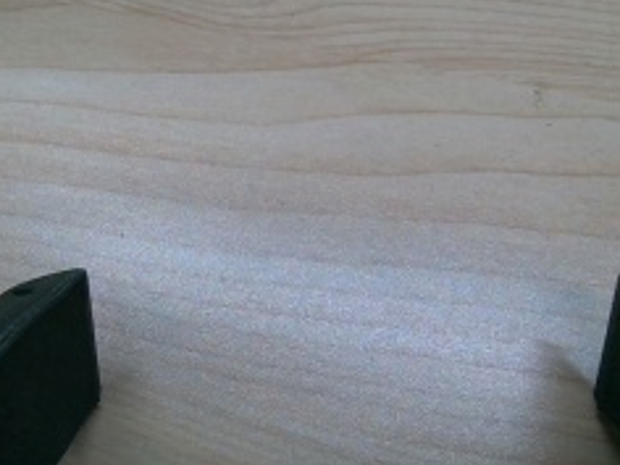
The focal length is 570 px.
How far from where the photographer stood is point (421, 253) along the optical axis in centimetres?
11.2

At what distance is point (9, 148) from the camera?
4.82 inches

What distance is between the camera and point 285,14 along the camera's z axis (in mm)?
146

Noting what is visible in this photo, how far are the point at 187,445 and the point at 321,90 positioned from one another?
0.082 meters

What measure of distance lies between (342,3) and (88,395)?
0.112 metres

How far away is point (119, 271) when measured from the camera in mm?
108

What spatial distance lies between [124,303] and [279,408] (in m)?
0.035

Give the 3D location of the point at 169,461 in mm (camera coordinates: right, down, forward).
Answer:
(-23, 37, 91)

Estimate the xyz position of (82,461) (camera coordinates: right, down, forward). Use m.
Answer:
(-0.037, 0.037, 0.090)

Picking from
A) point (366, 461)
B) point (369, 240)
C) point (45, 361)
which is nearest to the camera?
point (45, 361)

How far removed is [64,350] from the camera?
0.242ft

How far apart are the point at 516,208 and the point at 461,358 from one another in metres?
0.035

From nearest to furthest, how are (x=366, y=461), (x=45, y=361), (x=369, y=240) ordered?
(x=45, y=361) → (x=366, y=461) → (x=369, y=240)

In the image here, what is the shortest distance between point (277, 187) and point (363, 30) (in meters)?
0.052

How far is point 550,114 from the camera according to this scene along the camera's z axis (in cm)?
13.1

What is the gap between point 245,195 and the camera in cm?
11.8

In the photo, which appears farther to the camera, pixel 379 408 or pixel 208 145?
pixel 208 145

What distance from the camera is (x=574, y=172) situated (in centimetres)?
12.3

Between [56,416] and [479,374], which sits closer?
[56,416]

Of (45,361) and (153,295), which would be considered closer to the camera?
(45,361)

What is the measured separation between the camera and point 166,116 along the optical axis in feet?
0.420

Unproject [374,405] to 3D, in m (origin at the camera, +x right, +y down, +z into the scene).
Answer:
(0.011, 0.030, 0.096)

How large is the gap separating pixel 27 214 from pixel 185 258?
0.113 ft
